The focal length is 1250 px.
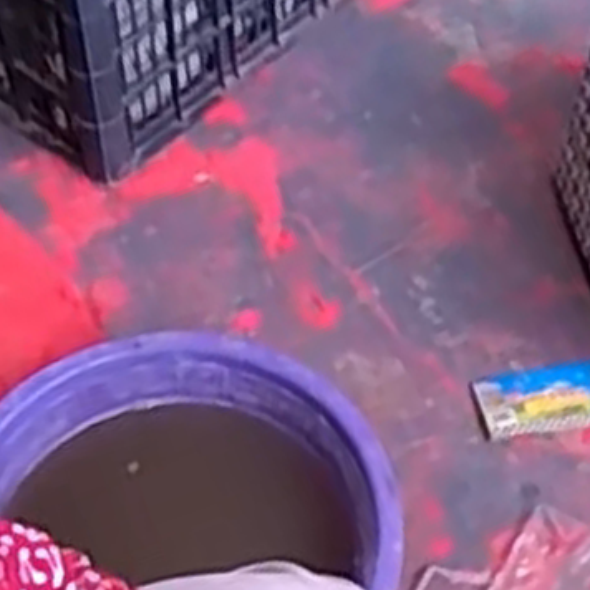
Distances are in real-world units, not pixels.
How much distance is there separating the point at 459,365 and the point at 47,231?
15.18 inches

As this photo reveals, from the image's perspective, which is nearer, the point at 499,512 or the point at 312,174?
the point at 499,512

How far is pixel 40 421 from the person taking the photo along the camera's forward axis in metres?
0.876

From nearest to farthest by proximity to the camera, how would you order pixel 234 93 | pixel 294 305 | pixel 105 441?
pixel 105 441
pixel 294 305
pixel 234 93

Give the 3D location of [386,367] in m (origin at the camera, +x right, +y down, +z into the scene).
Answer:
(0.074, 0.057, 1.006)

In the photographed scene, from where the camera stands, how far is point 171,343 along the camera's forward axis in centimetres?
89.7

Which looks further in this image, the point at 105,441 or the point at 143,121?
the point at 143,121

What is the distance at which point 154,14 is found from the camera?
3.499ft

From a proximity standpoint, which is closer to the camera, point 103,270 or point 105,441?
point 105,441

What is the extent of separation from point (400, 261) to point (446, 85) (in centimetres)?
22.4

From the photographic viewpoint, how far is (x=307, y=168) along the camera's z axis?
1.131 meters

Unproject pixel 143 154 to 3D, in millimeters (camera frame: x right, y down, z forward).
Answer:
(-143, -132, 1168)

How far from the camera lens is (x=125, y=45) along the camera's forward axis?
3.461 ft

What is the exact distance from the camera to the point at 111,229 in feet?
3.602

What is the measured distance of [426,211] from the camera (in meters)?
1.113

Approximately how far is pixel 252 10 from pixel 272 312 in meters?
0.328

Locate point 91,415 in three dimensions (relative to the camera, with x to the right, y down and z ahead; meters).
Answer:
(-0.145, 0.085, 0.902)

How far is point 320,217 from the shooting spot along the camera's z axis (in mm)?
1103

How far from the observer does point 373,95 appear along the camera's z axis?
117.2cm

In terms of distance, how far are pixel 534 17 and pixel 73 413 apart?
659 mm

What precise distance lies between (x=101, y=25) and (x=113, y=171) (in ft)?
0.574

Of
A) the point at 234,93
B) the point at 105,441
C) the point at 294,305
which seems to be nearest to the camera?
the point at 105,441

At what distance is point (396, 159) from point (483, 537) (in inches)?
14.76
